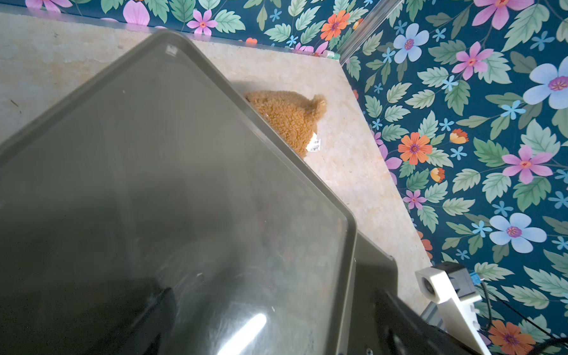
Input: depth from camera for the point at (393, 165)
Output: approx. 696 mm
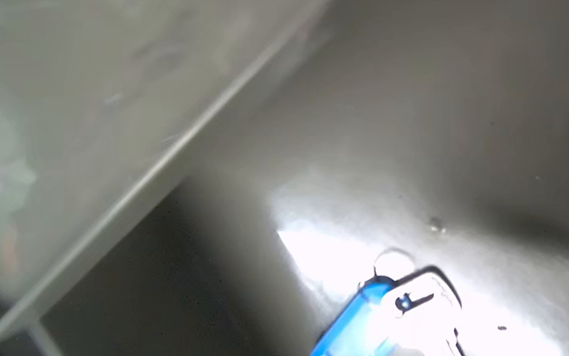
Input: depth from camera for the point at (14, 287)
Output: approx. 127 mm
